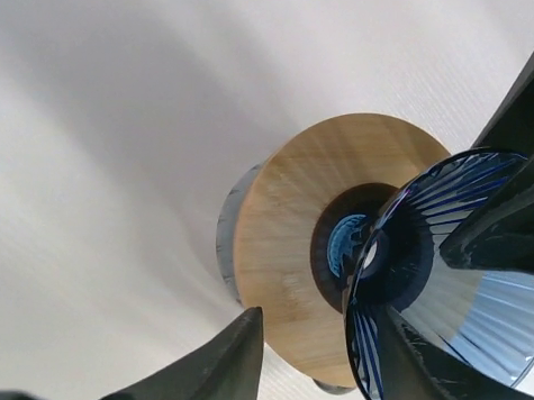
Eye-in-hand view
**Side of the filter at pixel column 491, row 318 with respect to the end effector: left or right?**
Right.

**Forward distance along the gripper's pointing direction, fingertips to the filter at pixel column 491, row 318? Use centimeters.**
~1.6 cm.

